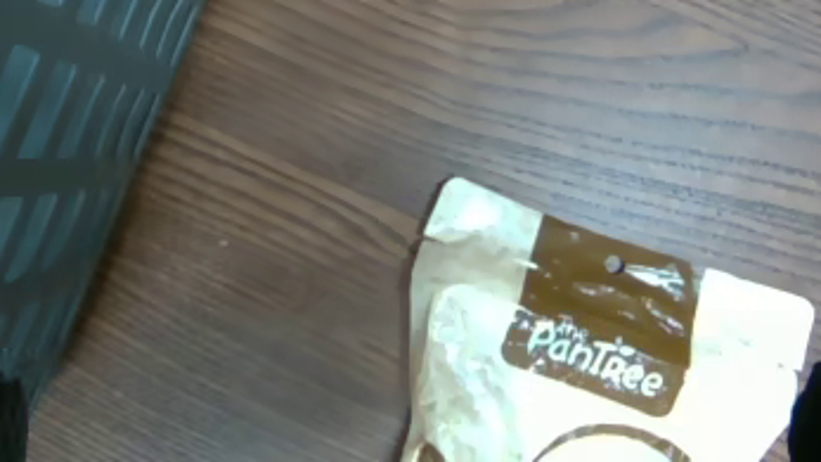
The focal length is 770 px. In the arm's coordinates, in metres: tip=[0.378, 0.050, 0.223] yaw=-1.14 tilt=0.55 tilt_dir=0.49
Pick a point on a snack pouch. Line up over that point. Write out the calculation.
Snack pouch: pixel (604, 344)
Going straight down, the gripper lands at: (398, 266)
Error right in the image ≈ 0.081 m
Error up in the image ≈ -0.028 m
Image right, in the arm's axes = (cos(yaw), sin(yaw)) = (cos(-1.14), sin(-1.14)) = (0.418, -0.909)
Image up, in the arm's axes = (-sin(yaw), cos(yaw)) = (0.909, 0.418)
Move = error right · image right + error up · image up = 0.081 · (0.418, -0.909) + (-0.028) · (0.909, 0.418) = (0.008, -0.085) m
New position = tip + move = (0.378, 0.050) + (0.008, -0.085) = (0.386, -0.035) m
Length of the move = √(0.008² + (-0.085)²) = 0.085 m
Already lined up (within 0.02 m)? 0.085 ≥ 0.02, so no
